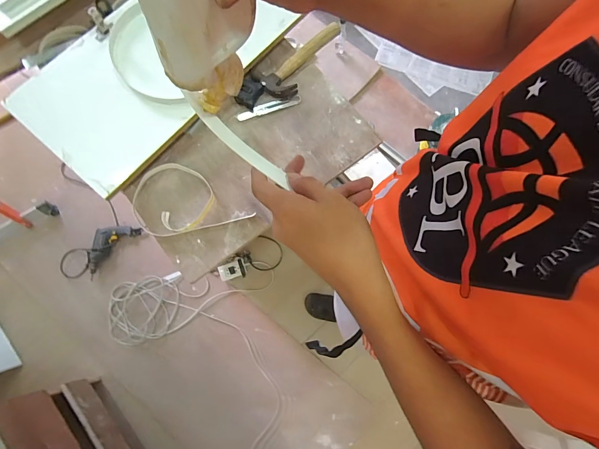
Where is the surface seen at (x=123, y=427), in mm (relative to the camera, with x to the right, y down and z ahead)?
(-667, 772, 1225)

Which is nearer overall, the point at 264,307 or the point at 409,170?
the point at 409,170

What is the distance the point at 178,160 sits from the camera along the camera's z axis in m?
0.817

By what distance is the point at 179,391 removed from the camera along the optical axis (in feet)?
4.390

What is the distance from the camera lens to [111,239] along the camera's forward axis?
58.74 inches

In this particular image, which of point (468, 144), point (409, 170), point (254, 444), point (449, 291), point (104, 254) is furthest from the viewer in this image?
point (104, 254)

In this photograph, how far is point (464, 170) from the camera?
27.8 cm

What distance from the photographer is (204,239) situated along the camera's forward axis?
30.42 inches

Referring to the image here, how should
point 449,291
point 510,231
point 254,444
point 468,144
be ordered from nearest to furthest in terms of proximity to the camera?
1. point 510,231
2. point 449,291
3. point 468,144
4. point 254,444

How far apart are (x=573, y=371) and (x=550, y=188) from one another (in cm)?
10.4

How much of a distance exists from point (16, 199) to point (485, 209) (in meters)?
2.083

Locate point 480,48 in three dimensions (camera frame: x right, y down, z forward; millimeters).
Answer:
(205, -200, 366)

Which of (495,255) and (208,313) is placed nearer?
(495,255)

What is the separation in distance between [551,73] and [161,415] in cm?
156.5

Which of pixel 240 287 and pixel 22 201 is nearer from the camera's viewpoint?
pixel 240 287

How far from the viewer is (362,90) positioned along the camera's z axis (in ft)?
5.677

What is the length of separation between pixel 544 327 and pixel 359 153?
2.280ft

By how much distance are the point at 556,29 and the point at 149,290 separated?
5.042ft

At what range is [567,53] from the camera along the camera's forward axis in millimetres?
222

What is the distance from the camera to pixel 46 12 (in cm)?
81.6

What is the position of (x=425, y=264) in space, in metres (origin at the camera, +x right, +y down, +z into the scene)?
(0.121, 0.038, 0.309)

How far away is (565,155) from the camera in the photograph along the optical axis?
206 millimetres

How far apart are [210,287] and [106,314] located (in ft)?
1.547
